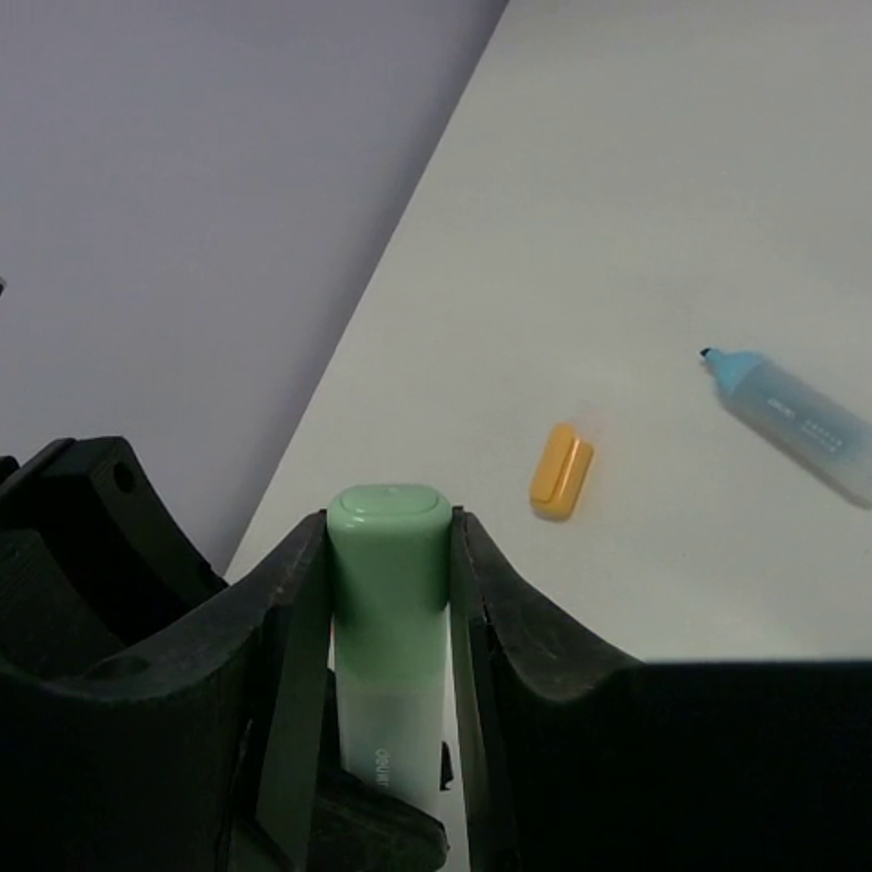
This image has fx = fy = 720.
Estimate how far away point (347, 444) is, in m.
0.525
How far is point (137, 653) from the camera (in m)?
0.083
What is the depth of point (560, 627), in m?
0.089
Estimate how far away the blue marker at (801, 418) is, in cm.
27.7
